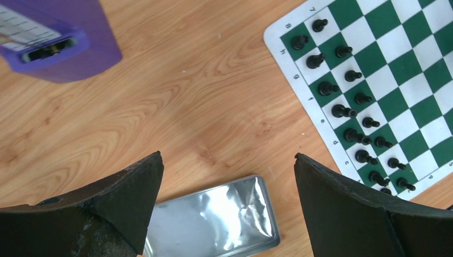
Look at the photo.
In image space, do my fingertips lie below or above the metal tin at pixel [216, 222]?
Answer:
above
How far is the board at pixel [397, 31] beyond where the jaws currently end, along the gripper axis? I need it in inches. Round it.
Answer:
~9 in
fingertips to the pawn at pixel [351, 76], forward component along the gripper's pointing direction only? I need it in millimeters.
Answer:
~170 mm
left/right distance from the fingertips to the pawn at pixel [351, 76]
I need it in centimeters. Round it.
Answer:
16 cm right
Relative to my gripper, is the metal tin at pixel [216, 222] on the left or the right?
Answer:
left
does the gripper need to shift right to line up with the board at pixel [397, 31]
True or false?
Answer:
true
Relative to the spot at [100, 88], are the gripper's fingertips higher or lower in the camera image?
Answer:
lower
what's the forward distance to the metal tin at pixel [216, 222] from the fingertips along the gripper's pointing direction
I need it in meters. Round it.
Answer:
~0.03 m
